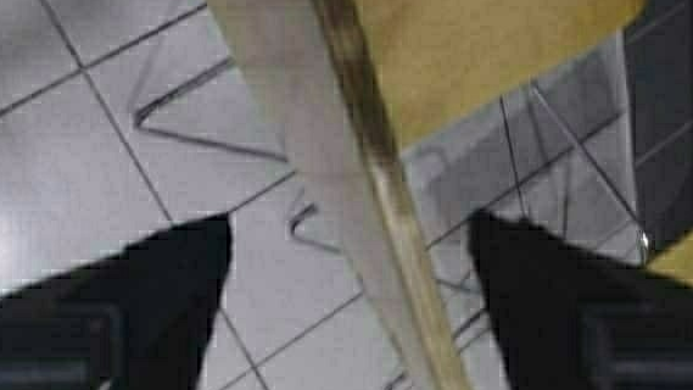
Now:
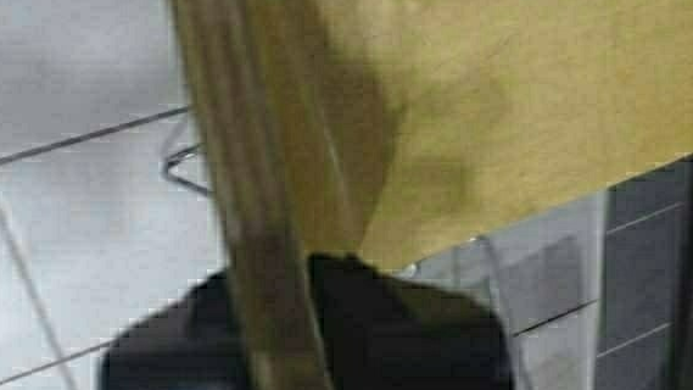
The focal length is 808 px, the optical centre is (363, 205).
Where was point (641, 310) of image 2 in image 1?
[667, 115]
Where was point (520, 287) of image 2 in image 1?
[559, 105]
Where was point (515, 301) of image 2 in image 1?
[557, 120]
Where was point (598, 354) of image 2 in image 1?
[636, 160]
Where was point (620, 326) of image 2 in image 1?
[649, 131]
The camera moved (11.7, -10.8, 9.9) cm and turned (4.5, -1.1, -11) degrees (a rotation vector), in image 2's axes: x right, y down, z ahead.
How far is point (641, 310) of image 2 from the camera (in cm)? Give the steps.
Match in image 1: (667, 115)
Lens distortion: small
Without the rotation = (667, 115) rotated by (-4.5, 1.1, 11) degrees = (689, 239)
Parallax in y = 239 − 310 = -71 px
Pixels from centre = 239 − 205 = 34 px
Depth = (focal length × move down − pixels from centre × move ahead) ÷ parallax = (808 × (-10.8) − 34 × 9.9) ÷ (-71) = (-8726.4 − 336.6) ÷ (-71) = -9063 ÷ (-71) = 127.6 cm
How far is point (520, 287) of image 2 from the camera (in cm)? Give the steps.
Match in image 1: (559, 105)
Lens distortion: small
Without the rotation = (559, 105) rotated by (-4.5, 1.1, 11) degrees = (584, 209)
Parallax in y = 209 − 287 = -78 px
Pixels from centre = 209 − 205 = 4 px
Depth = (focal length × move down − pixels from centre × move ahead) ÷ parallax = (808 × (-10.8) − 4 × 9.9) ÷ (-78) = (-8726.4 − 39.6) ÷ (-78) = -8766 ÷ (-78) = 112.4 cm
